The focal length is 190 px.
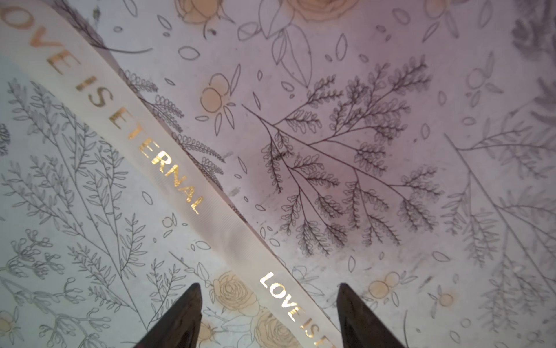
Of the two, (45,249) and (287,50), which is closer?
(287,50)

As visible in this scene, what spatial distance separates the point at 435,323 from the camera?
0.123 meters

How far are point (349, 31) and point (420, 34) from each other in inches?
1.25

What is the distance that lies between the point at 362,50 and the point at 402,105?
3.1 centimetres

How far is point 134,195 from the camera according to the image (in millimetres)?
108

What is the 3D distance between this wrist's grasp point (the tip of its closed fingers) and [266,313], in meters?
0.040

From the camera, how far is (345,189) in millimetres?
104

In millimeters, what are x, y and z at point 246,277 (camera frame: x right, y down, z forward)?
(-14, 54, 118)

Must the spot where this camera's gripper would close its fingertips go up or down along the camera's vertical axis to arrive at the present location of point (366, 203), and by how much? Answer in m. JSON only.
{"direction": "up", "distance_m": 0.040}

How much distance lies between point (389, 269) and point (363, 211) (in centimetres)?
3.9

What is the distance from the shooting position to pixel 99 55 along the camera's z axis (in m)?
0.092

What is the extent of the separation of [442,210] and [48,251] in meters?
0.231

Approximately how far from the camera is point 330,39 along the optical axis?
8.8 centimetres

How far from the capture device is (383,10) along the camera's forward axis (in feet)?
0.280

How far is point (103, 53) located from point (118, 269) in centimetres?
11.1

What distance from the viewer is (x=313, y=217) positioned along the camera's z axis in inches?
4.26

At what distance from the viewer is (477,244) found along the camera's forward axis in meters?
0.110

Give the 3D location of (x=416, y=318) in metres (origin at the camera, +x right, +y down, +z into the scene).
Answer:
(0.093, 0.080, 0.122)

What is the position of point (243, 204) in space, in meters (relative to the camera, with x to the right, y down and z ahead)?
(-0.014, 0.012, 0.107)

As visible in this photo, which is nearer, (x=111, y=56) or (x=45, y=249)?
(x=111, y=56)

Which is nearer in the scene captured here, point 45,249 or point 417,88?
point 417,88

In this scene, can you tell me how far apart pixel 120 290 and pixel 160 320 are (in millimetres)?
79

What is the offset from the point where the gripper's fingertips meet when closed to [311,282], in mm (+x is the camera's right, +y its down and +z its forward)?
(26, 6, 24)

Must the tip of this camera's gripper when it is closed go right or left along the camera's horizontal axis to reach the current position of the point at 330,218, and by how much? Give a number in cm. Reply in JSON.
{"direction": "right", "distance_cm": 3.5}

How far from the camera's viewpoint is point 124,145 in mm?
101
